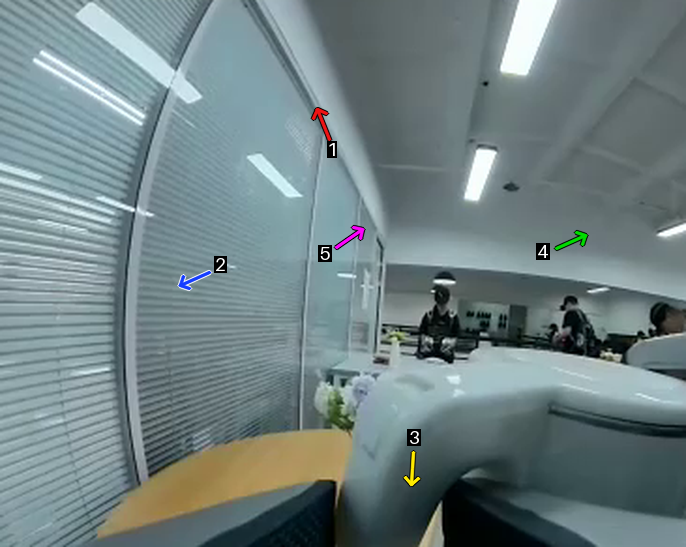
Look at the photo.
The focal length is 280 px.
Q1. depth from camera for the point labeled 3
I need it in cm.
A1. 7 cm

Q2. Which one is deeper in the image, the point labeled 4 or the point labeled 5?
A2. the point labeled 4

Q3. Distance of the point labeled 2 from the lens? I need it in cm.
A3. 77 cm

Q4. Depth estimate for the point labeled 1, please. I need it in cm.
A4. 153 cm

